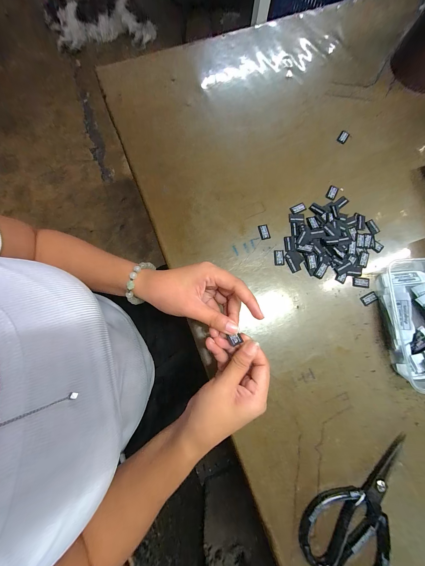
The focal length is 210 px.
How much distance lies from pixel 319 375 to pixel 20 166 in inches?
71.19

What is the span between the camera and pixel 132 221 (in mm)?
1187

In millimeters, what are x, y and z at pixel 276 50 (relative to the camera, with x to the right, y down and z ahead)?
(128, -466, 419)

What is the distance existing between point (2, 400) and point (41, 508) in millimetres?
77

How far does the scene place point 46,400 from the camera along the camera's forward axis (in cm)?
15.9

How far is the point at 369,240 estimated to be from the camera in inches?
12.98

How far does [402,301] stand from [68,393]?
1.330 feet

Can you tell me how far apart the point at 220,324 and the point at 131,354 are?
0.537ft

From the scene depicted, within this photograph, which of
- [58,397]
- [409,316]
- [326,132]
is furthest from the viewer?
[326,132]

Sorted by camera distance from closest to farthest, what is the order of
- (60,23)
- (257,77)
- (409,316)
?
1. (409,316)
2. (257,77)
3. (60,23)

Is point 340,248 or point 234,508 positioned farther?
point 234,508

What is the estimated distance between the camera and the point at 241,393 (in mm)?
209

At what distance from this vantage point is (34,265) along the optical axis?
207 millimetres

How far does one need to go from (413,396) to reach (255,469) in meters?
0.240

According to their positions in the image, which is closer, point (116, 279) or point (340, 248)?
point (116, 279)

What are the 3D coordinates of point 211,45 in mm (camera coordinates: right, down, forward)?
(-3, -462, 405)

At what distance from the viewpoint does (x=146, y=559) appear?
1.215 ft

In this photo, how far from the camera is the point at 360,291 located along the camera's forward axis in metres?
0.317

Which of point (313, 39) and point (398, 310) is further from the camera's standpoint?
point (313, 39)

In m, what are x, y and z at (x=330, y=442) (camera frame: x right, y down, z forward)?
(0.155, 0.210, 0.274)

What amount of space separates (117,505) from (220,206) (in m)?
0.394

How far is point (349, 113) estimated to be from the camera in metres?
0.374

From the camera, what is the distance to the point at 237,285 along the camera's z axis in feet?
0.702
